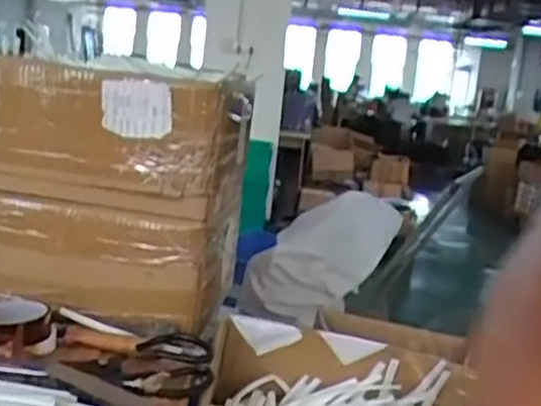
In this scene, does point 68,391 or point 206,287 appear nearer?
point 68,391

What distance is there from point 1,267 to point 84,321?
0.168 meters

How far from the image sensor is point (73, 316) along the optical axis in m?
0.978

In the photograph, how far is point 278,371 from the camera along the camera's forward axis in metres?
1.052

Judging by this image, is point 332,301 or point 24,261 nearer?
point 24,261

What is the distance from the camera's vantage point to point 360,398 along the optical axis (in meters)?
1.033

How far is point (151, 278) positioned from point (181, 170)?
160 millimetres

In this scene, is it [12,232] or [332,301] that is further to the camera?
[332,301]

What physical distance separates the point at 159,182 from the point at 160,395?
0.309 m

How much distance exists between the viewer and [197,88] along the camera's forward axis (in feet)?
3.293

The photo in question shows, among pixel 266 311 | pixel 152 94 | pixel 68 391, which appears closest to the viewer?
pixel 68 391

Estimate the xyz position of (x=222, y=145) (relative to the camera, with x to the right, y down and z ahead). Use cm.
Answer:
(-7.0, -8.3, 104.9)

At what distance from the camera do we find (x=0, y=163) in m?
1.057

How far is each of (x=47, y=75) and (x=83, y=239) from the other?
0.781 feet

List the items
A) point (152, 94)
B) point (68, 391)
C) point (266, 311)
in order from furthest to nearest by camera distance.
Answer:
1. point (266, 311)
2. point (152, 94)
3. point (68, 391)

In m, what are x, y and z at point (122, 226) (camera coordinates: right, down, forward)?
(-0.210, 0.034, 1.018)

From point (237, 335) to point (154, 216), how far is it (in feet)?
0.679

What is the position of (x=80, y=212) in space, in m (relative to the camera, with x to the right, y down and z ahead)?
(-0.273, 0.014, 1.023)

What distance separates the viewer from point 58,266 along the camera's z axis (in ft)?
3.404

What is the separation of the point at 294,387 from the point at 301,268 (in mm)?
1655

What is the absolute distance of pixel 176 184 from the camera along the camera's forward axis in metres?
1.004

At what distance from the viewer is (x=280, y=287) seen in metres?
2.687

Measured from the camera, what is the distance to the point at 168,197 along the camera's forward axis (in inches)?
39.80
